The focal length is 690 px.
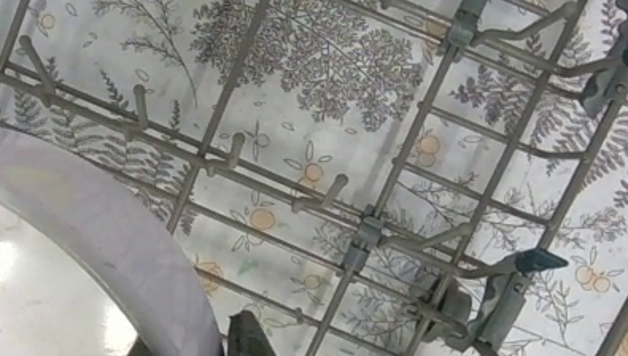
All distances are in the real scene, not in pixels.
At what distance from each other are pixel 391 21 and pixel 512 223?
0.405 ft

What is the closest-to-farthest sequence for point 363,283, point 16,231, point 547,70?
point 16,231 → point 547,70 → point 363,283

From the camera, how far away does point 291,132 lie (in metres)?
0.368

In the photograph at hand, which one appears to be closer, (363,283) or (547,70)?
(547,70)

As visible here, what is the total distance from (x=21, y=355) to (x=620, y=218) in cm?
31.9

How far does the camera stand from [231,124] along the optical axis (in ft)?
1.204

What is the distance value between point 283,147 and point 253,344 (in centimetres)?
25.7

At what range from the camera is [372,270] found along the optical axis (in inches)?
14.67

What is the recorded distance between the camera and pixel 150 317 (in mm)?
100

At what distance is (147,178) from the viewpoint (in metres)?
0.365

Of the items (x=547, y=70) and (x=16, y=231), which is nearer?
(x=16, y=231)

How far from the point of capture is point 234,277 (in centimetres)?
36.9

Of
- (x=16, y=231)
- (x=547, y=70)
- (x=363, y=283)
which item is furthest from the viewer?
(x=363, y=283)

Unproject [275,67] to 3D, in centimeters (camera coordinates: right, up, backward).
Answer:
(-2.1, 5.7, -36.7)

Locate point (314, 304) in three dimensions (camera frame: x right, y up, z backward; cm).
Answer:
(-0.1, -6.8, -37.2)

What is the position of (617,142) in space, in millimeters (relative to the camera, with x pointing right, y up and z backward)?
(151, 17, -378)

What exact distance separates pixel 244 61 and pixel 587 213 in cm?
19.4

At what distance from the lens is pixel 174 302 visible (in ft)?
0.351

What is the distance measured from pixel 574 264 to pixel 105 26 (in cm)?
27.6

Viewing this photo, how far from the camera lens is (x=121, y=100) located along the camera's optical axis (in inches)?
14.28

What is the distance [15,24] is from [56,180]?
29.0cm

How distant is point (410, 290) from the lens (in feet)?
1.224

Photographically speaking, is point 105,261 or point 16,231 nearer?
point 105,261
